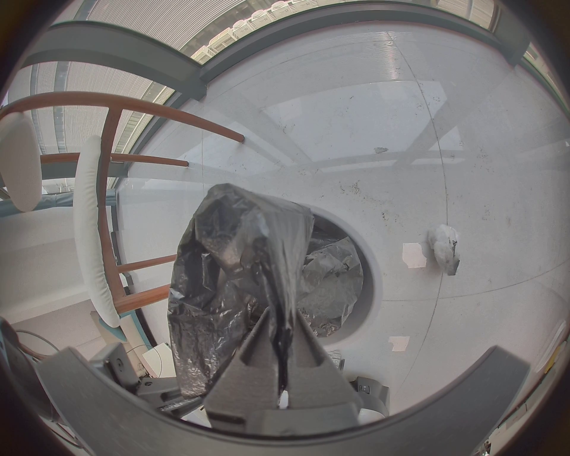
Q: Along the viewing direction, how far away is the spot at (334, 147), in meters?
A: Around 0.352 m.
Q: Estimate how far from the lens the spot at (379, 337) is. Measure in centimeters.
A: I'd estimate 35.7 cm.
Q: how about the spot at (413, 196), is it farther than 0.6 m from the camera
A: No
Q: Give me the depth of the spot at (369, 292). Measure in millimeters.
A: It's about 365 mm away.
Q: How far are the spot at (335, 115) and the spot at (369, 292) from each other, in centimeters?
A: Somewhere around 48.2 cm.
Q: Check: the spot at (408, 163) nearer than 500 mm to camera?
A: Yes
